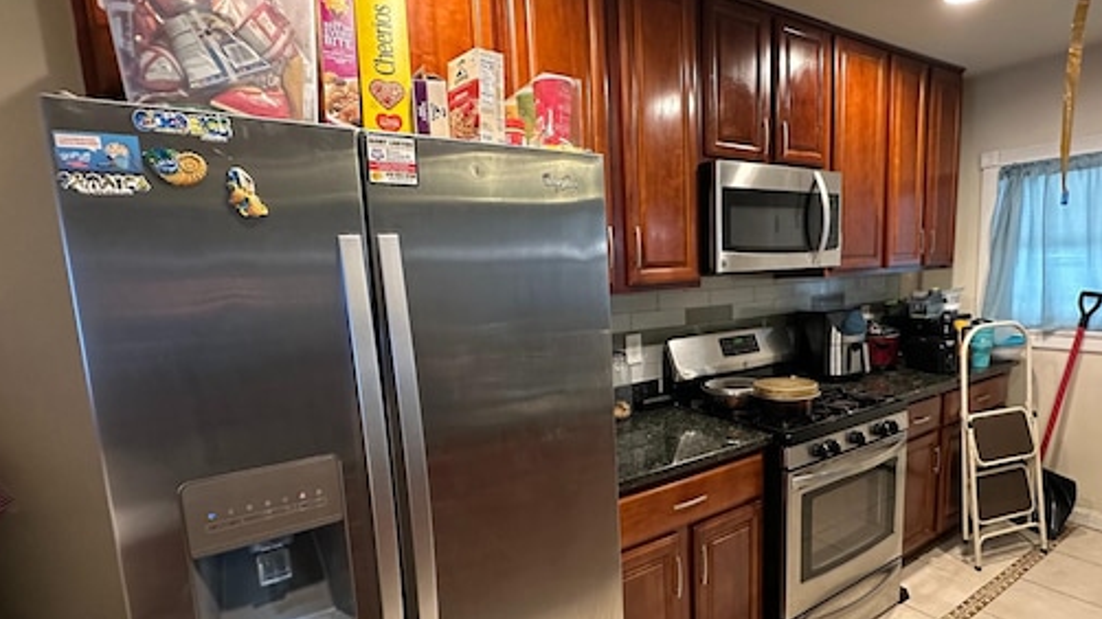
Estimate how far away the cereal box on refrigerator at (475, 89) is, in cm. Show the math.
Edges: (475, 48), (476, 140)
Physical size ~ 21.0 cm
Size in pixels = sqrt((476 - 475)**2 + (140 - 48)**2) = 92 px
Focal length ~ 570 px
Depth = focal length * physical size / size in pixels = 570 * 21.0 / 92 = 130.1 cm
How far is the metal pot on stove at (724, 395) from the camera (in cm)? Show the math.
Edges: (701, 390), (753, 390)
Physical size ~ 20.4 cm
Size in pixels = 753 - 701 = 52 px
Depth = focal length * physical size / size in pixels = 570 * 20.4 / 52 = 223.6 cm
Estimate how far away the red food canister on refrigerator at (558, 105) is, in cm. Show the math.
Edges: (554, 73), (554, 147)
Physical size ~ 19.0 cm
Size in pixels = 147 - 73 = 74 px
Depth = focal length * physical size / size in pixels = 570 * 19.0 / 74 = 146.4 cm
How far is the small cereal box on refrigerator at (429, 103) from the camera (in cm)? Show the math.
Edges: (423, 69), (428, 135)
Physical size ~ 14.3 cm
Size in pixels = sqrt((428 - 423)**2 + (135 - 69)**2) = 66 px
Depth = focal length * physical size / size in pixels = 570 * 14.3 / 66 = 123.5 cm
